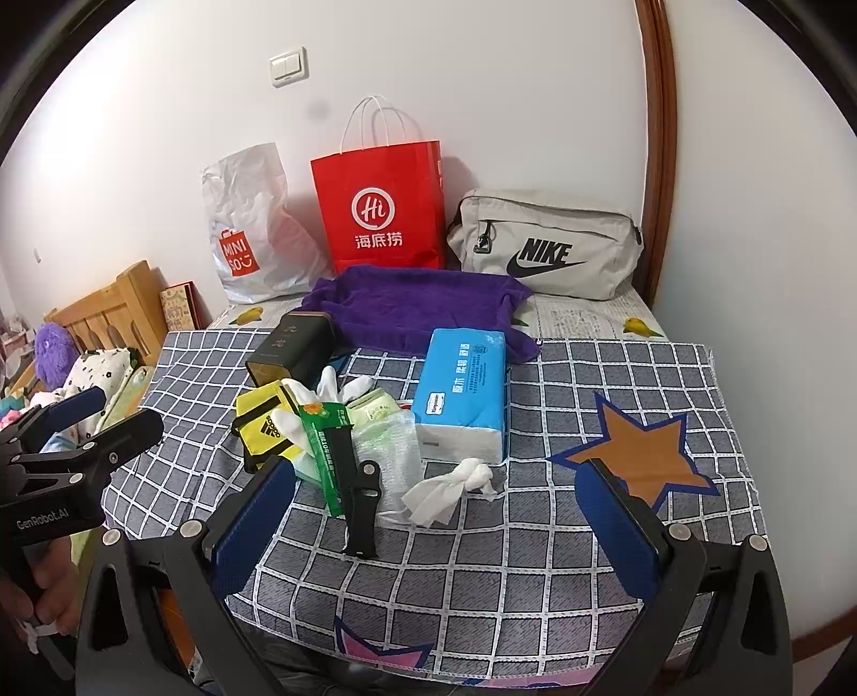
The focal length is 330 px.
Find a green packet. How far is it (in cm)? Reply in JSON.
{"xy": [316, 416], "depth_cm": 32.7}
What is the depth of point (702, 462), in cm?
26.8
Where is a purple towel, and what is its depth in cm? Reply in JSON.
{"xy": [391, 310], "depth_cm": 55.4}
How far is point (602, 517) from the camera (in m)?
0.083
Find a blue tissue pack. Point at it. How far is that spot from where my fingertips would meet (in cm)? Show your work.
Where the fingertips would meet: pixel (438, 455), depth ≈ 12.9 cm
Blue tissue pack: pixel (459, 400), depth ≈ 31.0 cm
Forward = object depth - fingertip depth = 31.0 - 12.9 = 18.1 cm
Right of the fingertips ≈ 2.2 cm
Down from the fingertips ≈ -0.3 cm
Straight-line distance = √(forward² + right² + down²) = √(18.1² + 2.2² + (-0.3)²) = 18.2 cm
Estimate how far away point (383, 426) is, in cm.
31.3
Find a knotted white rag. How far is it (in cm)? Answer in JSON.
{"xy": [433, 499], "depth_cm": 26.8}
